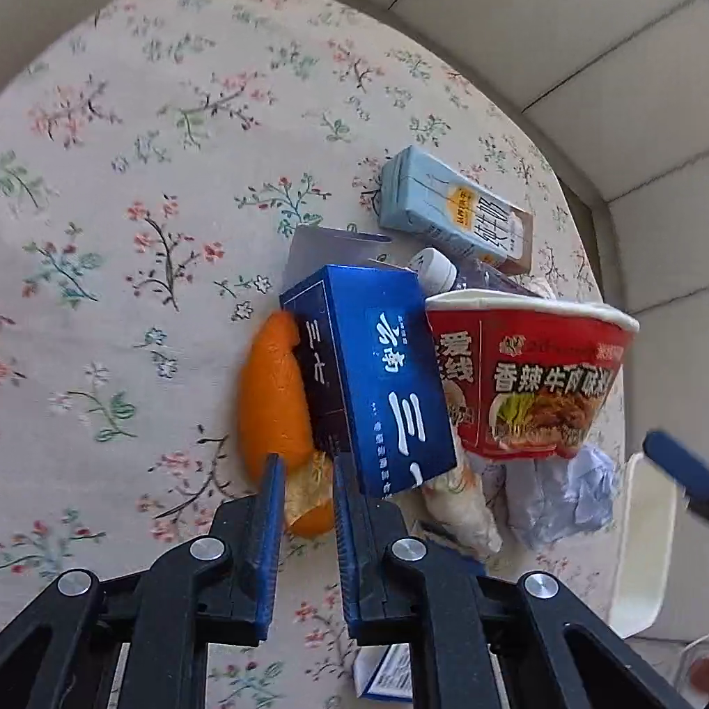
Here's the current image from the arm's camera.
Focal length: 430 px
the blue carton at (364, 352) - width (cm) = 6.5
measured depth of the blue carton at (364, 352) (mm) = 186
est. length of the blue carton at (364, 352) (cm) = 10.3
